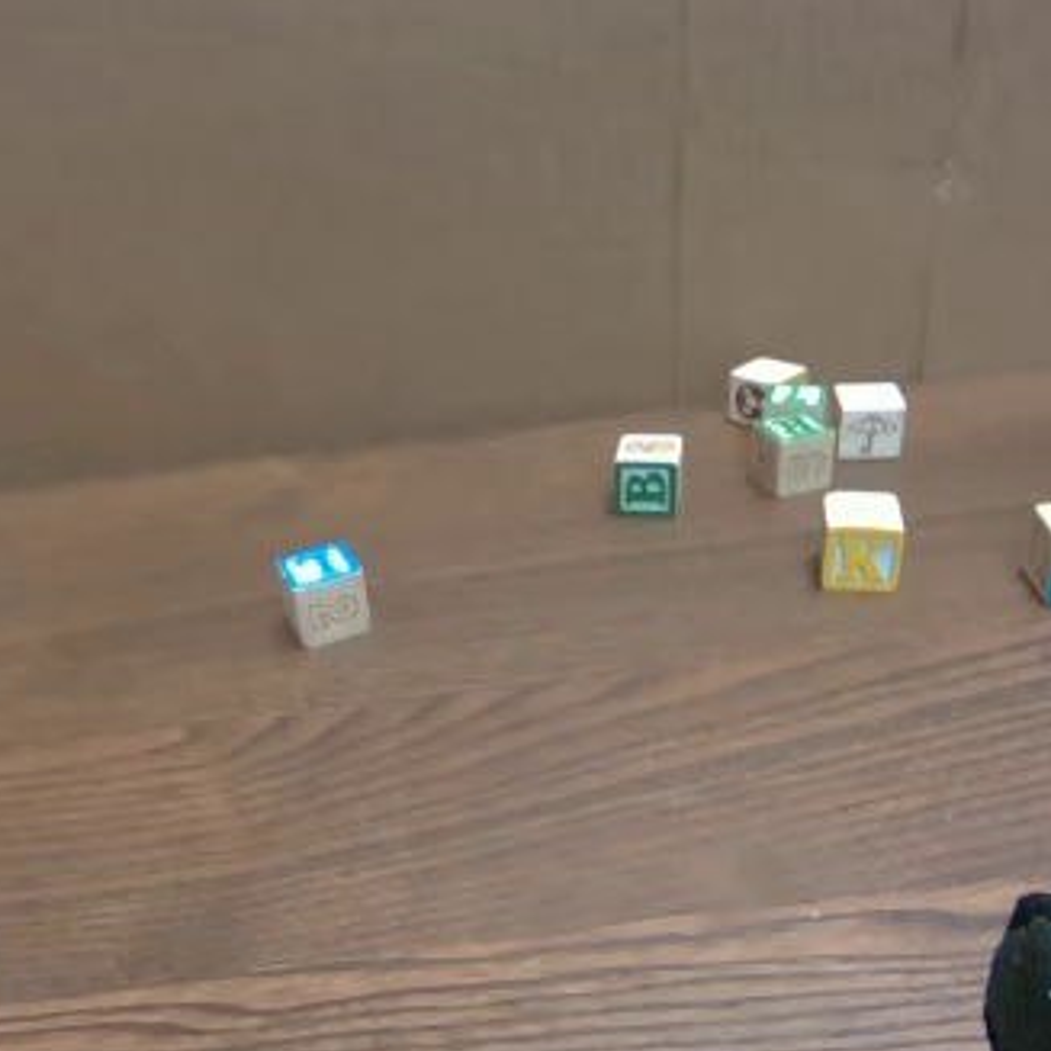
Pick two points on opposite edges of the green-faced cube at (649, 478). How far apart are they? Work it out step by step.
Real size ≈ 3.9 cm
Endpoints: (649, 435), (649, 515)
Size in the image = 515 − 435 = 80 px
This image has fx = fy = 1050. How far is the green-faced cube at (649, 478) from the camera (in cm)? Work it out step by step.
Distance = focal length × real size / size in the image = 1050 × 3.9 / 80 = 51.2 cm
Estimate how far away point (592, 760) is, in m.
0.363
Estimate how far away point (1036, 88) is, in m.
0.549
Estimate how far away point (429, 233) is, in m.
0.581
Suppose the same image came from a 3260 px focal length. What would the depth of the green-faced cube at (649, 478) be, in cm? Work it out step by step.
Distance = focal length × real size / size in the image = 3260 × 3.9 / 80 = 158.9 cm
